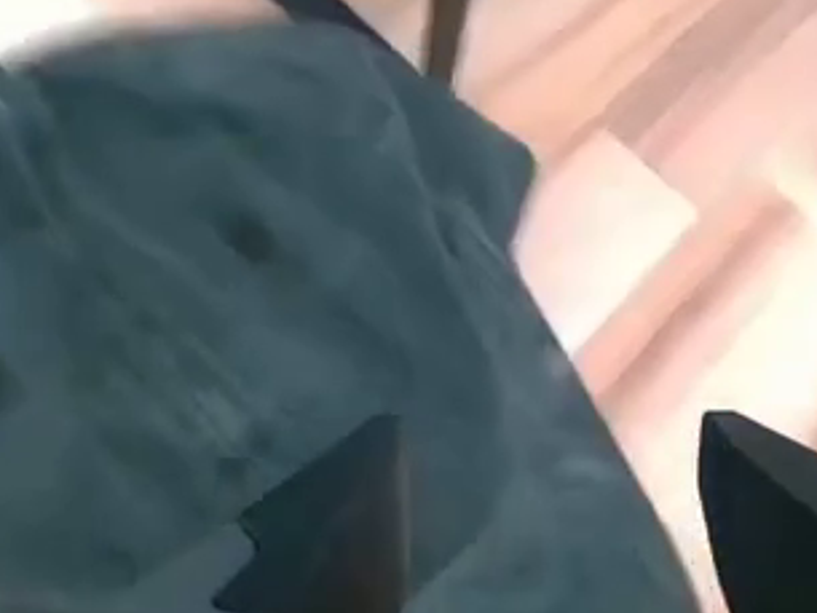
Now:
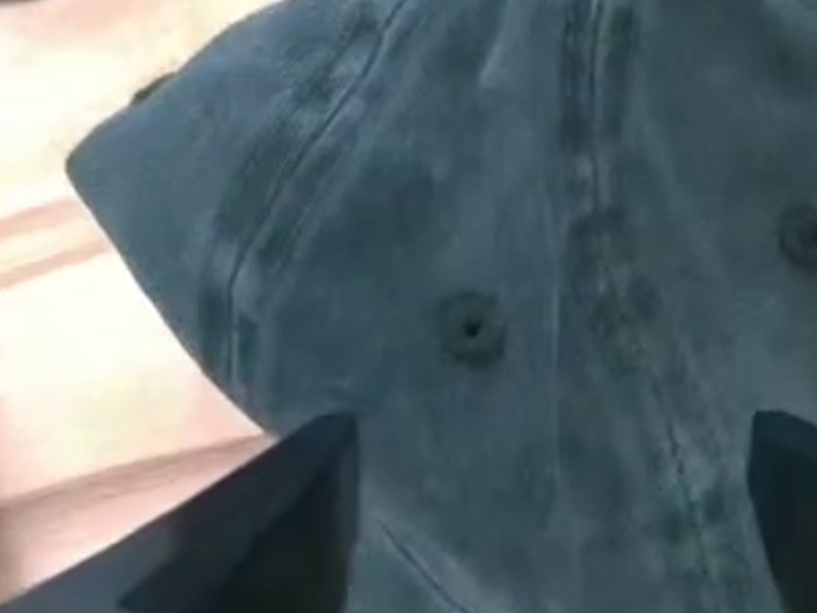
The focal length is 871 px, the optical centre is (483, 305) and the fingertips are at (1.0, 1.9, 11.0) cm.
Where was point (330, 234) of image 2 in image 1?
out of view
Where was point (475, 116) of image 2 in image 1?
out of view
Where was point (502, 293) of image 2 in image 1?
[4, 347]
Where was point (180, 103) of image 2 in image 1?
out of view
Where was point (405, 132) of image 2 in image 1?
out of view
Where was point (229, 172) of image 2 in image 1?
out of view
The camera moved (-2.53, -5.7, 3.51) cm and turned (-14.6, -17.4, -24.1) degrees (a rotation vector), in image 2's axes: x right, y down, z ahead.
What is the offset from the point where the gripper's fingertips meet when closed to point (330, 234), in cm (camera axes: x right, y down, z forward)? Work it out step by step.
In image 1: out of view, so can't triangulate
Estimated depth ≈ 11.1 cm
Right of the camera = (x - centre x) · depth / focal length = (330 - 483) · 11.1 / 871 = -1.9 cm
Down from the camera = (y - centre y) · depth / focal length = (234 - 305) · 11.1 / 871 = -0.9 cm
From the fingertips = (right, down, depth) - fingertips = (-1.9, -0.9, 11.1) - (1.0, 1.9, 11.0) = (-2.9, -2.8, 0.1) cm
Between the fingers? no
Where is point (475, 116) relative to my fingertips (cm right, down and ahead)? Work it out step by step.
In image 1: out of view, so can't triangulate
Estimated depth ≈ 11.2 cm
Right of the camera = (x - centre x) · depth / focal length = (475 - 483) · 11.2 / 871 = -0.1 cm
Down from the camera = (y - centre y) · depth / focal length = (116 - 305) · 11.2 / 871 = -2.4 cm
From the fingertips = (right, down, depth) - fingertips = (-0.1, -2.4, 11.2) - (1.0, 1.9, 11.0) = (-1.1, -4.3, 0.2) cm
Between the fingers? no
